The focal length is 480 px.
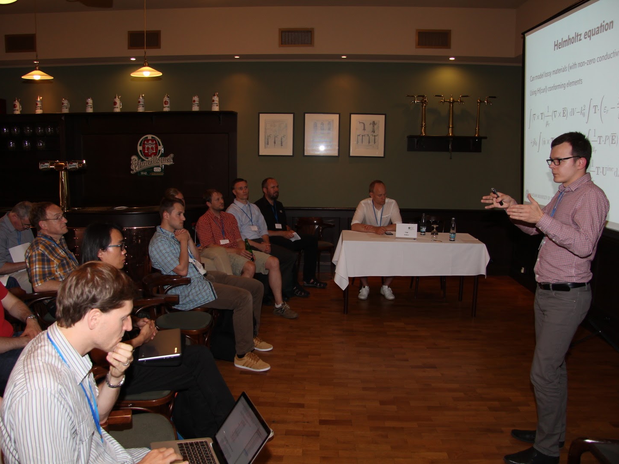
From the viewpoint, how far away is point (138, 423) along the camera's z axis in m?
2.06

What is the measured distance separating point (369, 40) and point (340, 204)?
2.35m

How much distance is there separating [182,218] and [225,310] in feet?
2.84

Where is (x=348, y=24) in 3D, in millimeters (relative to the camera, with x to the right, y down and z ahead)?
(540, -2863, 6605)

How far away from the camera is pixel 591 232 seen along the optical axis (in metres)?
2.30

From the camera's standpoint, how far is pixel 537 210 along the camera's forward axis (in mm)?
2328

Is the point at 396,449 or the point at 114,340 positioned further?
the point at 396,449

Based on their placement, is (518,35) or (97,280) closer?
(97,280)

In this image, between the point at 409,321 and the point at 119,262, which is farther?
the point at 409,321

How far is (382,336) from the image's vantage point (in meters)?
4.47

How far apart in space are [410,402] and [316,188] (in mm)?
4403

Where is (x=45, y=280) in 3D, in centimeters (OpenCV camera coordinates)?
(-174, 32, 310)

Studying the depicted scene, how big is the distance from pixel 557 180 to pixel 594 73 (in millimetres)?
1012

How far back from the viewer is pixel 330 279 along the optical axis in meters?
6.61

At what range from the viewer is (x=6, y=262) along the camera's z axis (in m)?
4.04

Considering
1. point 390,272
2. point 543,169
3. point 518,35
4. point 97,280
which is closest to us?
point 97,280

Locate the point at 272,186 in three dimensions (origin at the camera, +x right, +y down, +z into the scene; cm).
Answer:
(-47, -58, 607)

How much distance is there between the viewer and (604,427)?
2.96 m

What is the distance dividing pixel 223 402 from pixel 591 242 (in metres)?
2.01

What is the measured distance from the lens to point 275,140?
715 cm

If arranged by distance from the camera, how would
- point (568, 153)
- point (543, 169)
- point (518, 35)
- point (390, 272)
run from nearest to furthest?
1. point (568, 153)
2. point (543, 169)
3. point (390, 272)
4. point (518, 35)

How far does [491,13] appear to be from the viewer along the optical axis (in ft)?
21.7

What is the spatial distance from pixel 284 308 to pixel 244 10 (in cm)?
423
